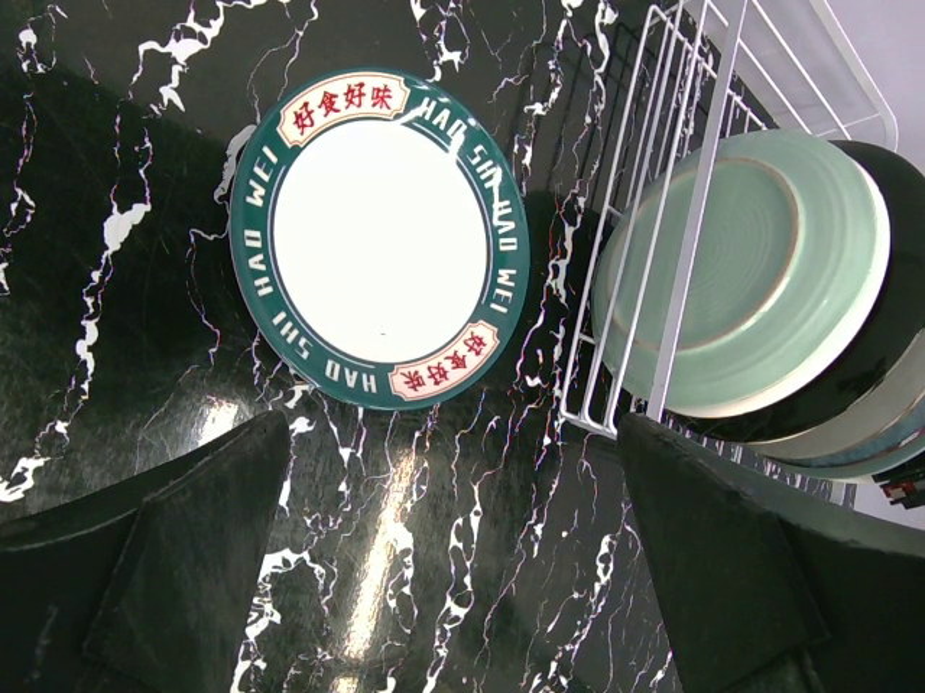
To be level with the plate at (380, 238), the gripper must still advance eight inches.
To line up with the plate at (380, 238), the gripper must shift left.
